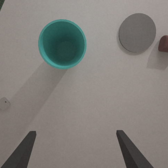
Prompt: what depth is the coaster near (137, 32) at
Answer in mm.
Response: 312 mm

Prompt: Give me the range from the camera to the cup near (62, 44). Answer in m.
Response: 0.302 m

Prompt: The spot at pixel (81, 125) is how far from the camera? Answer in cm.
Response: 34.4 cm

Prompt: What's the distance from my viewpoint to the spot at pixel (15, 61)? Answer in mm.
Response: 304 mm

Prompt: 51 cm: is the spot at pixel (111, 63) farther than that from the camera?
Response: no

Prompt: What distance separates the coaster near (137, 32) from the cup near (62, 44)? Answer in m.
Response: 0.184 m

